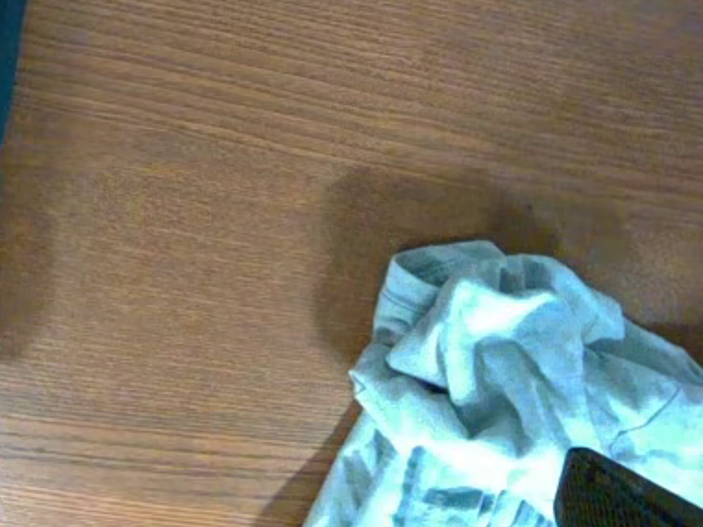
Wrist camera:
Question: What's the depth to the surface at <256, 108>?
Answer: 0.273 meters

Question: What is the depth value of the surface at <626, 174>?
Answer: 0.312 meters

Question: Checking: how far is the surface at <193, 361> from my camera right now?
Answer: 0.278 meters

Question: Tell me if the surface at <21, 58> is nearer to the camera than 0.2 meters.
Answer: no

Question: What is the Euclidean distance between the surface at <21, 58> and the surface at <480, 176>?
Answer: 0.217 meters

